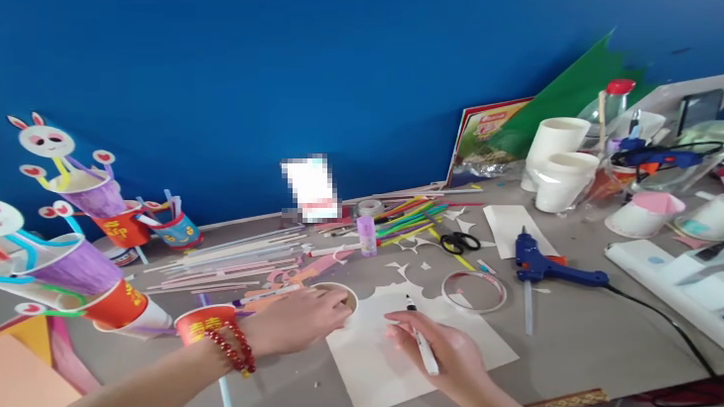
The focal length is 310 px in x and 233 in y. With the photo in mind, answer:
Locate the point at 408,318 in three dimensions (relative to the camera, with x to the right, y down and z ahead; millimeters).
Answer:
(52, 174, 341)

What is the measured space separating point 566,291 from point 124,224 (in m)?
0.665

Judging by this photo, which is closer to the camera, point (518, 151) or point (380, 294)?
point (380, 294)

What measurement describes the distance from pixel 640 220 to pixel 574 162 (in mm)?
153

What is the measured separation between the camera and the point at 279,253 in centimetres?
52.7

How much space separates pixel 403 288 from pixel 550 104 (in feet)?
1.530

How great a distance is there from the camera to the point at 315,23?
23.96 inches

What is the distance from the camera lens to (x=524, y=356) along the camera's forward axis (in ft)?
1.196

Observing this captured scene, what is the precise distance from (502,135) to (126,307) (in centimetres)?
67.0

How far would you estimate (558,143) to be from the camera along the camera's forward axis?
1.751 ft

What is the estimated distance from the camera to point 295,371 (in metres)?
0.354

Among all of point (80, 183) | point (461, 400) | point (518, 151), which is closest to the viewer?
point (461, 400)

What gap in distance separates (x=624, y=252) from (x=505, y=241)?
15.7cm

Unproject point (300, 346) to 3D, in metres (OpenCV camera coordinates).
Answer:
(-0.063, 0.196, 0.297)

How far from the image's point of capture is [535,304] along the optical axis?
0.415 m

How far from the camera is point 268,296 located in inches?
17.55

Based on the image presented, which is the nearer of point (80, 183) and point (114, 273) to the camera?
point (114, 273)

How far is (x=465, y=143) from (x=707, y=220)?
38.3 cm

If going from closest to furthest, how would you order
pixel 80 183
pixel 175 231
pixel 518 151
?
1. pixel 80 183
2. pixel 175 231
3. pixel 518 151

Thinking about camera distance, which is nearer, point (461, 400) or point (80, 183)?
point (461, 400)

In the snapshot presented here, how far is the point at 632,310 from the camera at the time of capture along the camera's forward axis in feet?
1.277

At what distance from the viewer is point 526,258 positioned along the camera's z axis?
18.21 inches

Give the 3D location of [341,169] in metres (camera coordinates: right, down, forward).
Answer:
(-0.043, -0.090, 0.636)
